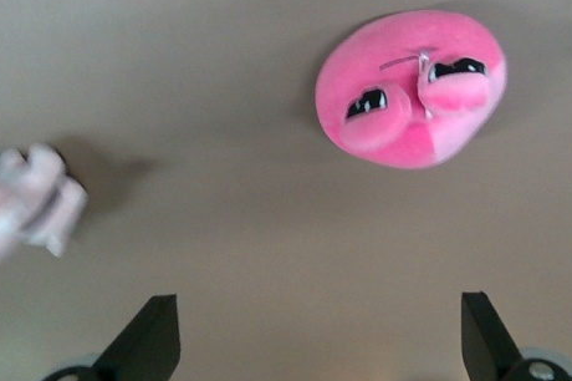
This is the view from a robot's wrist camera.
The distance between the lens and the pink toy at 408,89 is 39cm.
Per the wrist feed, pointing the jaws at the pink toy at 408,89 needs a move up.
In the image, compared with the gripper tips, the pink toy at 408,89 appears higher.
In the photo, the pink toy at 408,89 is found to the right of the gripper.
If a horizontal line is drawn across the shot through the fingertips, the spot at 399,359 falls below it.
